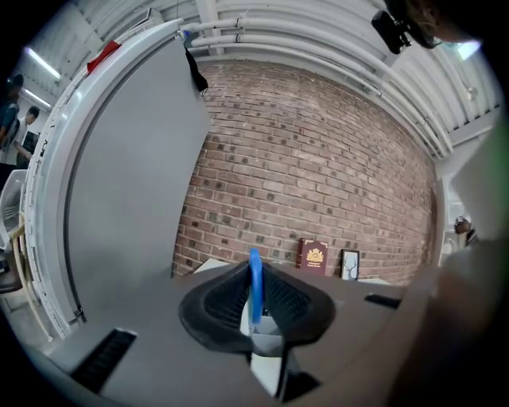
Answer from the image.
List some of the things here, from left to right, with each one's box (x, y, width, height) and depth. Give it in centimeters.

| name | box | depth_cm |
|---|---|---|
| dark red book | [296, 238, 32, 37] | 55.8 |
| black framed deer picture | [340, 249, 20, 32] | 59.2 |

